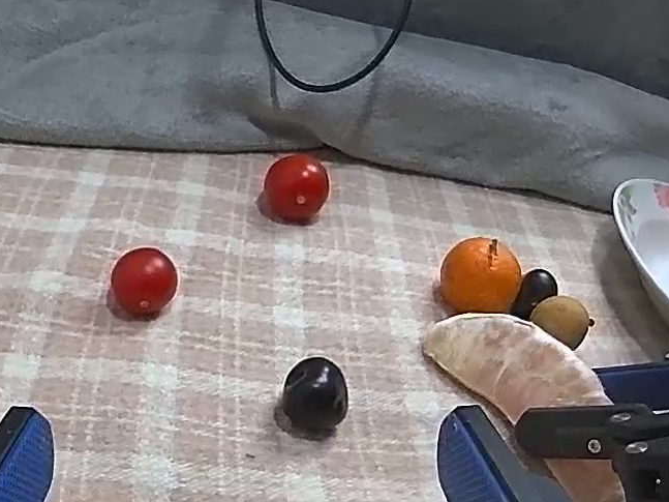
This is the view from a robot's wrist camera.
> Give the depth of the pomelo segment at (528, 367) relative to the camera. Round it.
about 23 cm
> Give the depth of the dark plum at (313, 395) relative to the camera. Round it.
about 21 cm
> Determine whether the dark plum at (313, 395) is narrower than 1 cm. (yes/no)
no
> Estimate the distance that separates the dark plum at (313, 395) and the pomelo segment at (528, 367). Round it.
about 9 cm
